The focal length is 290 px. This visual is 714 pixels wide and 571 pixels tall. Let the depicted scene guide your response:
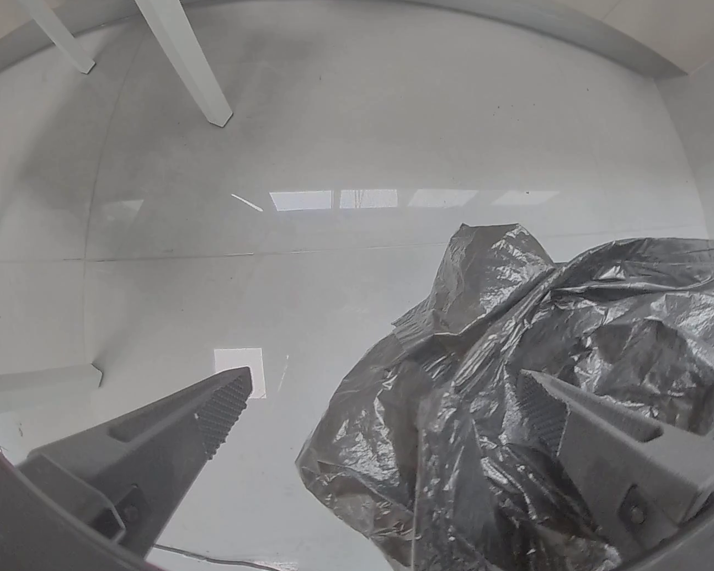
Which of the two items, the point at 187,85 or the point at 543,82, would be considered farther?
the point at 543,82

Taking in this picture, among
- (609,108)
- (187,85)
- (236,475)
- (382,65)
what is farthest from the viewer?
(609,108)

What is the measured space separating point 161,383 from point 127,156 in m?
0.296

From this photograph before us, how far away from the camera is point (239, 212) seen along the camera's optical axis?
0.316 metres

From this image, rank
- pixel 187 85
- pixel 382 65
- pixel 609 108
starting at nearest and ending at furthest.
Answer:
1. pixel 187 85
2. pixel 382 65
3. pixel 609 108

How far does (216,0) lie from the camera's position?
324 mm

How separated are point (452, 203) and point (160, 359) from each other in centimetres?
40.1

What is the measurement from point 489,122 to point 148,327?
21.04 inches

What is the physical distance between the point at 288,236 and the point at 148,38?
45.6cm

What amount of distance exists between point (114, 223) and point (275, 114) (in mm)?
255

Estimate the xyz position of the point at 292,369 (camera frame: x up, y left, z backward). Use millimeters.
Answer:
(-93, 70, -313)

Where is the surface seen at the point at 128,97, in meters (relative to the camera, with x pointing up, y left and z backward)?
(0.263, 0.357, -0.307)

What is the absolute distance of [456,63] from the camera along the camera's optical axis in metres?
0.355

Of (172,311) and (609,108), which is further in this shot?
(609,108)

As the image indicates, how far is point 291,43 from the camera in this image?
1.092 feet

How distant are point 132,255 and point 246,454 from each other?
26.9 cm

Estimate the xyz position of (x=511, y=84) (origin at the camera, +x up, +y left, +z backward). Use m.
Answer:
(0.332, -0.262, -0.364)

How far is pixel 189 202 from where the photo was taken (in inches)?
12.25

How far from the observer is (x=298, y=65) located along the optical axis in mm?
332

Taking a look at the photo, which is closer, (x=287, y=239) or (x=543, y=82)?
(x=287, y=239)

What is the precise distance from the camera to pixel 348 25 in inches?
13.49

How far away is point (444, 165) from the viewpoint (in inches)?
13.46

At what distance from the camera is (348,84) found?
13.26 inches
